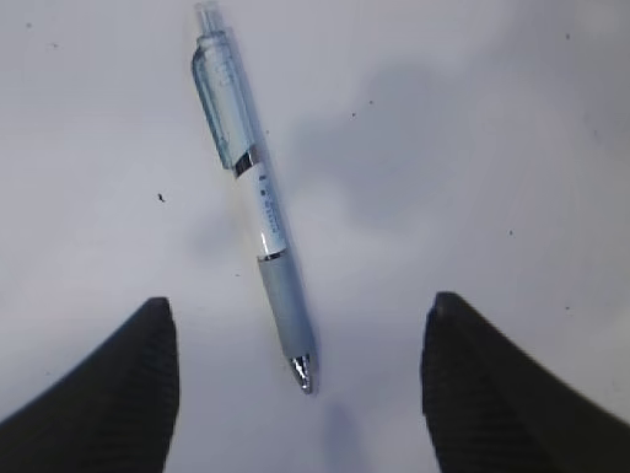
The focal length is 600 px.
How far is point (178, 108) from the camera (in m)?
0.229
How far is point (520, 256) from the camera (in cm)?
23.6
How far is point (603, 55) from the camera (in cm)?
23.2
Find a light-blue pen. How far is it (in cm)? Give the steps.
Location: (251, 179)
Edges: (197, 5), (316, 388)
Size in pixels = sqrt((316 - 197)^2 + (388 - 5)^2) = 401 px
Physical size: about 15.4 cm
Distance from the camera = focal length * physical size / size in pixels = 600 * 15.4 / 401 = 23.0 cm
